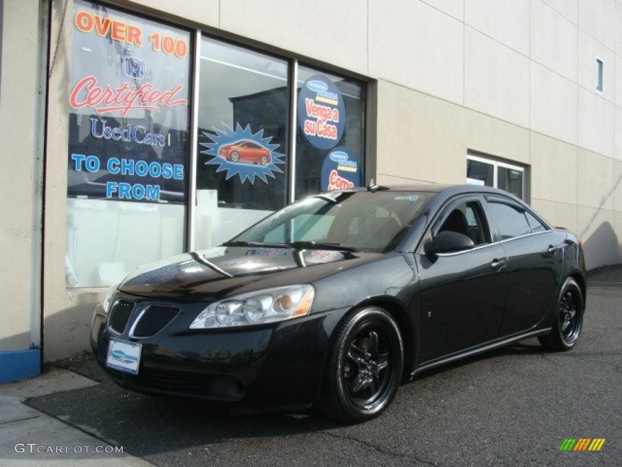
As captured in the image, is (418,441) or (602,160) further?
(602,160)

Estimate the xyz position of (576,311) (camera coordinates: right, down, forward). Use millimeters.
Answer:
(2588, 756, 5965)

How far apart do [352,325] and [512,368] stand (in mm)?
2221

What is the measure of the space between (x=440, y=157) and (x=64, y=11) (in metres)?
6.40

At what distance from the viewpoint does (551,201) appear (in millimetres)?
13250

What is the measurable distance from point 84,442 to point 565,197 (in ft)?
41.5

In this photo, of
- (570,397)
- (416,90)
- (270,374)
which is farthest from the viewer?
(416,90)

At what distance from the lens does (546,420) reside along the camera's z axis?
3.78 meters

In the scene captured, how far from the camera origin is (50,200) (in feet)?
17.2

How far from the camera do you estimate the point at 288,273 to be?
138 inches

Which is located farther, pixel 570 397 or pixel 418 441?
pixel 570 397

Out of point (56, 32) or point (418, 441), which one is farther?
point (56, 32)

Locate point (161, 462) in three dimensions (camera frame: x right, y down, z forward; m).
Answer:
(-0.76, 1.17, 3.12)

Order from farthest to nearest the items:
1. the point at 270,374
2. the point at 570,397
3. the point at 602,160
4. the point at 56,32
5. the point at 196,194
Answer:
1. the point at 602,160
2. the point at 196,194
3. the point at 56,32
4. the point at 570,397
5. the point at 270,374

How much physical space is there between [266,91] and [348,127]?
5.20 ft

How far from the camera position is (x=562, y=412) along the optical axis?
155 inches

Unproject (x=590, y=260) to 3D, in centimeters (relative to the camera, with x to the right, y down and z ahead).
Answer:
(670, 65, 1464)

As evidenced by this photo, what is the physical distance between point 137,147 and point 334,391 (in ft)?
12.4

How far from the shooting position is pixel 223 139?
275 inches

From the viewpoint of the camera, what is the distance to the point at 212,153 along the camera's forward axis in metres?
6.87

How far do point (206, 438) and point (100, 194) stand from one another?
3195 millimetres

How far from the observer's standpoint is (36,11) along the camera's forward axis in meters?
5.11

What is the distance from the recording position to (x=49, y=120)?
5.24 metres
